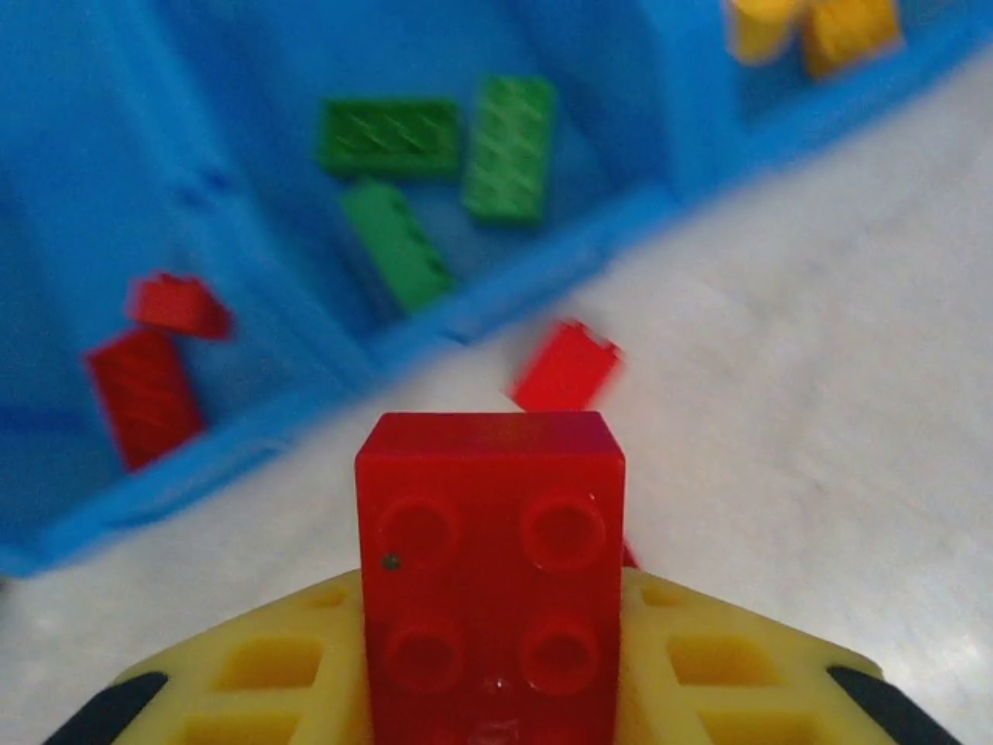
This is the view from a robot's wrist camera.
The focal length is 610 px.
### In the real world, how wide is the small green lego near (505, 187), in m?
0.035

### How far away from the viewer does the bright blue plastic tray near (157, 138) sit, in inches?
7.5

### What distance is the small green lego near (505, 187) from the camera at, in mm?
269

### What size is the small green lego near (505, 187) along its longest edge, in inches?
2.6

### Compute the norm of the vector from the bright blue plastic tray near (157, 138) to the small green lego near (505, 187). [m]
0.137

